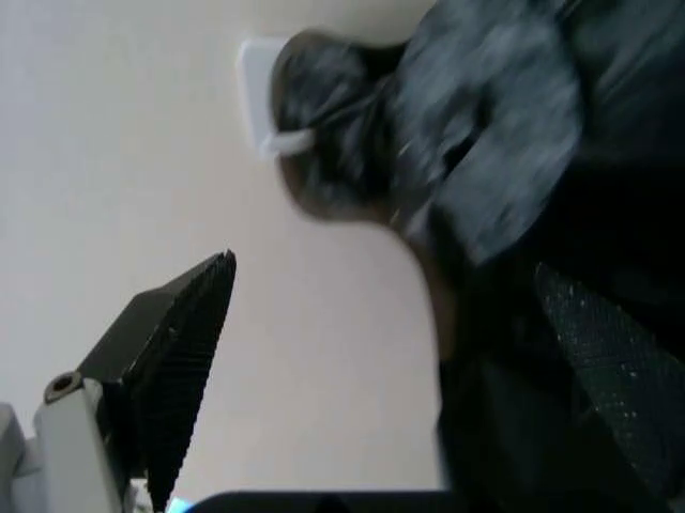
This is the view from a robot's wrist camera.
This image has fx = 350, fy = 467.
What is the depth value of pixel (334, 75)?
16.0 cm
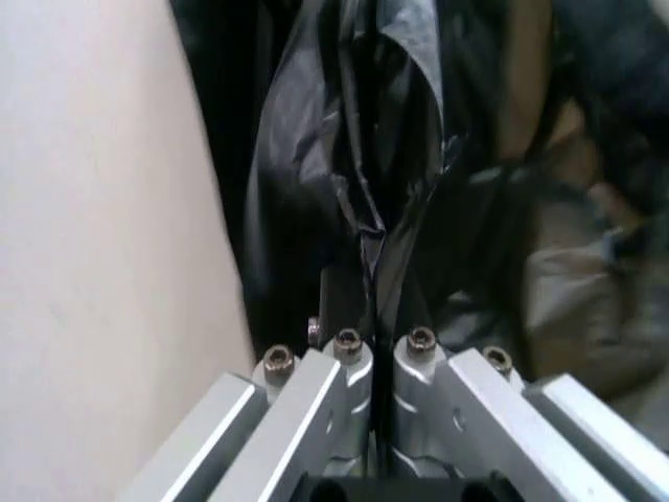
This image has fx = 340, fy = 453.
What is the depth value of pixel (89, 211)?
30.5 cm
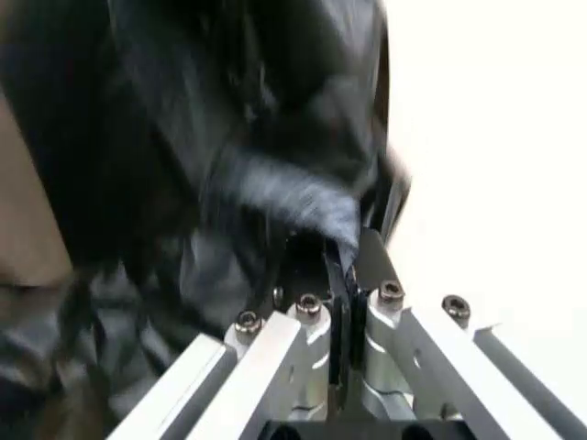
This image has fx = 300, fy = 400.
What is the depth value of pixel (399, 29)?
29.4 cm
